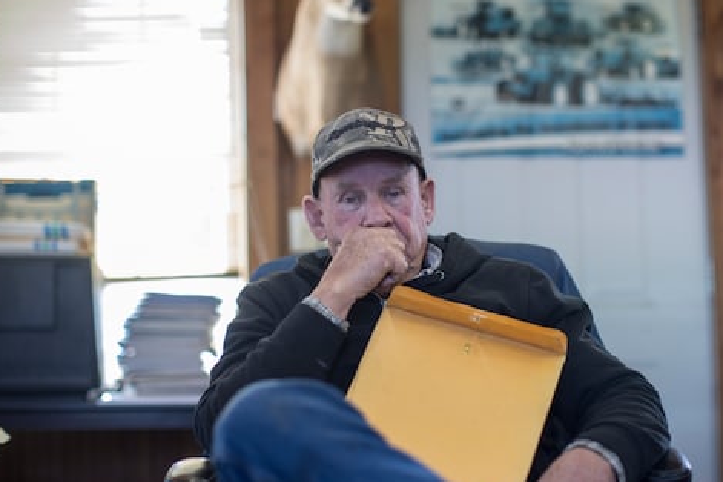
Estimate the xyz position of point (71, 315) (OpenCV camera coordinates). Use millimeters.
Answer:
(-627, 161, 1948)

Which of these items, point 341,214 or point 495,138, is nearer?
point 341,214

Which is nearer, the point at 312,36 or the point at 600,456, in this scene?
the point at 600,456

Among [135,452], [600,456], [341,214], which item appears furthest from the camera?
[135,452]

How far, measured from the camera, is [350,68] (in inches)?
107

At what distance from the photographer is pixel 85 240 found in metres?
2.00

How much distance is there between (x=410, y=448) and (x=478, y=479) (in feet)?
0.32

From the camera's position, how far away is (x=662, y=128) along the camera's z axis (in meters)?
2.83

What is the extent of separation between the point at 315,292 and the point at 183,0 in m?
1.77

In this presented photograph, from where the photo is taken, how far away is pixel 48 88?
283 cm

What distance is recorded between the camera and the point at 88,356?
1.92m

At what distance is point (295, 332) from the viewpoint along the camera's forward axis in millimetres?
1291

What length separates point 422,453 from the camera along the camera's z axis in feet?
3.81

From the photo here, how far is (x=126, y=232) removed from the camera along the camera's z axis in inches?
110

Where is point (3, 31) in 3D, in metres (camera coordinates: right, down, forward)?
(-1.12, -0.66, 2.83)

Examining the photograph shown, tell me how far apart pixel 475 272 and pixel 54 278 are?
962 millimetres

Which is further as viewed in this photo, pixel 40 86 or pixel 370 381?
pixel 40 86

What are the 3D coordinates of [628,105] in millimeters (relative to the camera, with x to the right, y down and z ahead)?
(858, -436, 2816)

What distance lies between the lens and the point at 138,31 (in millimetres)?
2833

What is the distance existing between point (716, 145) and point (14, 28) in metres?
2.25

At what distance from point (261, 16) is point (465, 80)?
26.4 inches

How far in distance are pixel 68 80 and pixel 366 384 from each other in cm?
197

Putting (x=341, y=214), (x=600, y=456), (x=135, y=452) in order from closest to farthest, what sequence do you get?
(x=600, y=456)
(x=341, y=214)
(x=135, y=452)
